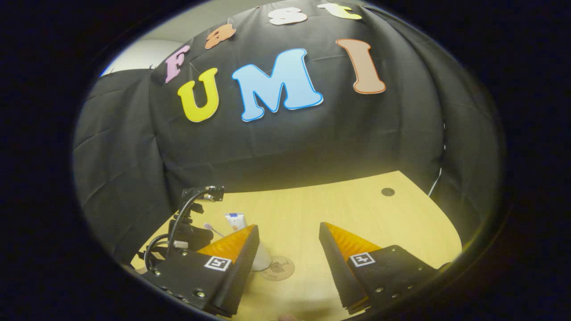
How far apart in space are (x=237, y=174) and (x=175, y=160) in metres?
0.52

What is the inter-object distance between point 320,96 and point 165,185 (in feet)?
3.88

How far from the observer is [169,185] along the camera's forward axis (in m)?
0.83

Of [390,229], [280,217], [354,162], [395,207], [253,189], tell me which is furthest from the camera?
[253,189]

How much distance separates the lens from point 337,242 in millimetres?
100

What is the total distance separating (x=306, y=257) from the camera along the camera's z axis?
28.6 centimetres

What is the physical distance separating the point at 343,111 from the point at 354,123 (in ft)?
0.22

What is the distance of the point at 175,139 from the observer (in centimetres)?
72.1

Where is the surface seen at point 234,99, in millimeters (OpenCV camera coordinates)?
(-239, -341, 577)

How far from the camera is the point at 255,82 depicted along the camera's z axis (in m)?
0.52

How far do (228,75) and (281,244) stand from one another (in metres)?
0.82

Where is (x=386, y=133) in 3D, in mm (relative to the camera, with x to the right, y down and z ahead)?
(398, -140, 456)

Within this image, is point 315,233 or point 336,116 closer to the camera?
point 315,233

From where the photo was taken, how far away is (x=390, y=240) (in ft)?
0.79

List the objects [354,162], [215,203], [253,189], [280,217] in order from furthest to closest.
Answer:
[253,189] > [215,203] > [354,162] > [280,217]

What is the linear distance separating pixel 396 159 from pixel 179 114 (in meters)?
1.20

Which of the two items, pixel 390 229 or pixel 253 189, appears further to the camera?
pixel 253 189

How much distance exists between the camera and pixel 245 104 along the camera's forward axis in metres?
0.57

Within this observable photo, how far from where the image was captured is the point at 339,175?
1.912 feet

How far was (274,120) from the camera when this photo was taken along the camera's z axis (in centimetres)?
56.4

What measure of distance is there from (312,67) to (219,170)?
2.359 ft

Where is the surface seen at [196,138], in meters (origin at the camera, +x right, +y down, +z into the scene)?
(-0.507, -0.166, 0.688)
